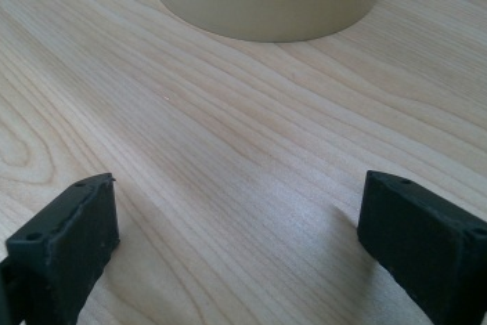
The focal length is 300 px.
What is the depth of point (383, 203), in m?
0.079
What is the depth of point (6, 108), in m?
0.127
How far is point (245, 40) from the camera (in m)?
0.148
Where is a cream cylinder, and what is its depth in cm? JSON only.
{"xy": [274, 21], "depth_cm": 13.8}
